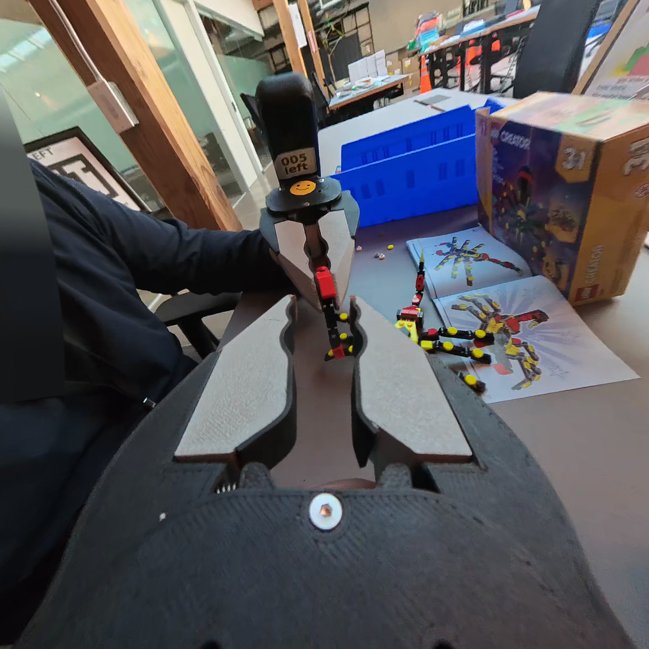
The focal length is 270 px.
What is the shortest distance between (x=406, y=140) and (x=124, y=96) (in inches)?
35.39

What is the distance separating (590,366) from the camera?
0.672ft

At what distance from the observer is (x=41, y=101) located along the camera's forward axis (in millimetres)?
2104

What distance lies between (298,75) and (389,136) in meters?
0.423

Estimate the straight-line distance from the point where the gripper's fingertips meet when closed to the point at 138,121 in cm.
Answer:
113.9

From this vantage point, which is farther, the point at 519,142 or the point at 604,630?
the point at 519,142

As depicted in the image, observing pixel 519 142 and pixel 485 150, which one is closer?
pixel 519 142

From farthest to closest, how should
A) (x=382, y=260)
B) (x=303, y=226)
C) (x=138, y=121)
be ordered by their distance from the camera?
(x=138, y=121) > (x=382, y=260) > (x=303, y=226)

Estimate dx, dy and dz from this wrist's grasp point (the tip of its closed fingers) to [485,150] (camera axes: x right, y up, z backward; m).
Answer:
(0.182, 0.182, -0.155)

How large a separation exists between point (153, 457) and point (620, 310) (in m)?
0.339

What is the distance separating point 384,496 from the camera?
0.052 metres

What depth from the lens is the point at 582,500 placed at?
15.6 centimetres

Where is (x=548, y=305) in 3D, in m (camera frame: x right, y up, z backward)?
(0.202, 0.018, -0.245)

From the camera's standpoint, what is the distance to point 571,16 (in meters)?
0.996

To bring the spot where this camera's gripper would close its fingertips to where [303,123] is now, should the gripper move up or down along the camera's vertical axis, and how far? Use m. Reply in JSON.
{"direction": "up", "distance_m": 0.151}

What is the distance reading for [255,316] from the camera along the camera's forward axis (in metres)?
0.392

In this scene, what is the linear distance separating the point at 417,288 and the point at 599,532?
8.73 inches

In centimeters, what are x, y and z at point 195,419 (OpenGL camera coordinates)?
(-3.4, -2.5, -7.1)

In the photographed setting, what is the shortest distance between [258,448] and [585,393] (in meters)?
0.240

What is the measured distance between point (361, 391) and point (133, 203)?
1179mm

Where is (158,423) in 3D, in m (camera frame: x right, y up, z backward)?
(-0.043, -0.025, -0.070)

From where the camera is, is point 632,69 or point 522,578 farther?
point 632,69

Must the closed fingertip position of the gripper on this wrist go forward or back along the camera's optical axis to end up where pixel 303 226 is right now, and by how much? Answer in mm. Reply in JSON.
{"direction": "forward", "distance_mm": 84}

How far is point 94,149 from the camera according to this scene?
0.883 m

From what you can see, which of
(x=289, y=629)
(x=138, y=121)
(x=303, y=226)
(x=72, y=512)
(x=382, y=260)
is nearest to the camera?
(x=289, y=629)

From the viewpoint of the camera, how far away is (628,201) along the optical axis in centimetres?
18.5

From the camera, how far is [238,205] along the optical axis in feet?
13.163
